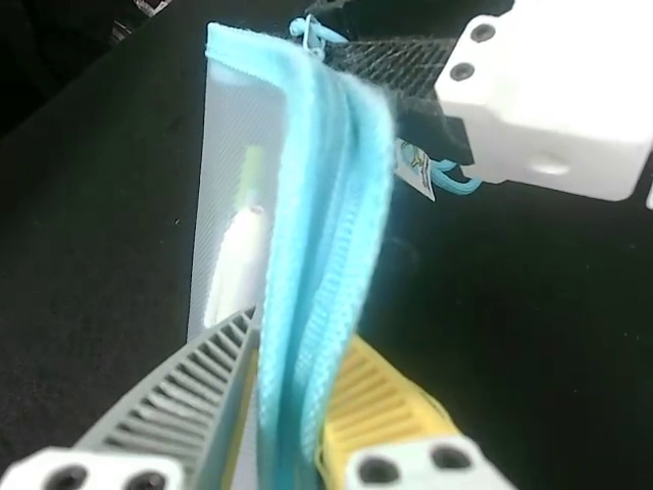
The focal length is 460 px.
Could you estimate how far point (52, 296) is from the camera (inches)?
12.6
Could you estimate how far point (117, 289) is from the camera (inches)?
12.1
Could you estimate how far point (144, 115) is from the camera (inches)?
14.4
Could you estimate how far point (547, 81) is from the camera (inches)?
4.0
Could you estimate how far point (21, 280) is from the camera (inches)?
13.1
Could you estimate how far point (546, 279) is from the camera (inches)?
9.6
